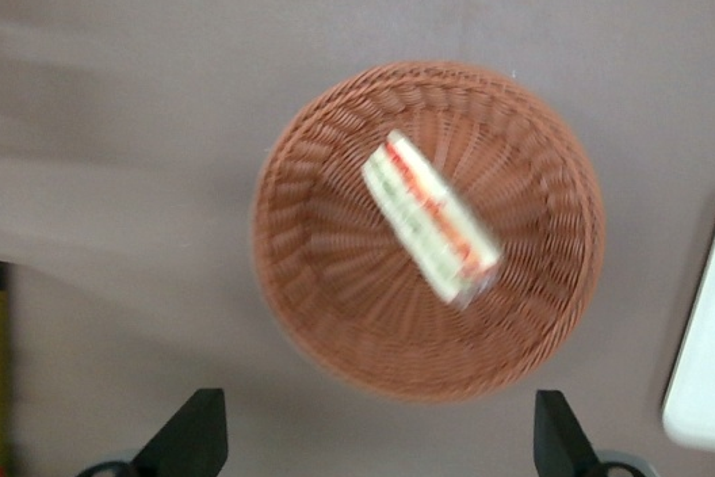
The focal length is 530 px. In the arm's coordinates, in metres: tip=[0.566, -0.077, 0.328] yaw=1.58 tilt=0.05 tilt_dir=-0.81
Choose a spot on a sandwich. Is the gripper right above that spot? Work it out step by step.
Sandwich: pixel (431, 217)
Spot straight below the gripper: (417, 238)
Error right in the image: about 0.010 m
Error up in the image: about 0.015 m
Image right, in the arm's axes = (cos(yaw), sin(yaw)) = (cos(1.58), sin(1.58)) = (-0.009, 1.000)
Image up, in the arm's axes = (-sin(yaw), cos(yaw)) = (-1.000, -0.009)
Move = error right * image right + error up * image up = 0.010 * (-0.009, 1.000) + 0.015 * (-1.000, -0.009) = (-0.015, 0.010) m
Target = tip + move = (0.566, -0.077) + (-0.015, 0.010) = (0.551, -0.067) m
Length of the move = sqrt((-0.015)^2 + 0.010^2) = 0.018 m
Lined up (within 0.02 m)? 0.018 < 0.02, so yes
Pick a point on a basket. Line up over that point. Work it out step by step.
Basket: pixel (304, 235)
Spot straight below the gripper: (417, 238)
Error right in the image: about -0.107 m
Error up in the image: about -0.016 m
Image right, in the arm's axes = (cos(yaw), sin(yaw)) = (cos(1.58), sin(1.58)) = (-0.009, 1.000)
Image up, in the arm's axes = (-sin(yaw), cos(yaw)) = (-1.000, -0.009)
Move = error right * image right + error up * image up = -0.107 * (-0.009, 1.000) + (-0.016) * (-1.000, -0.009) = (0.017, -0.107) m
Target = tip + move = (0.566, -0.077) + (0.017, -0.107) = (0.583, -0.184) m
Length of the move = sqrt(0.017^2 + (-0.107)^2) = 0.108 m
Lined up to begin with (within 0.02 m)? 0.108 >= 0.02, so no
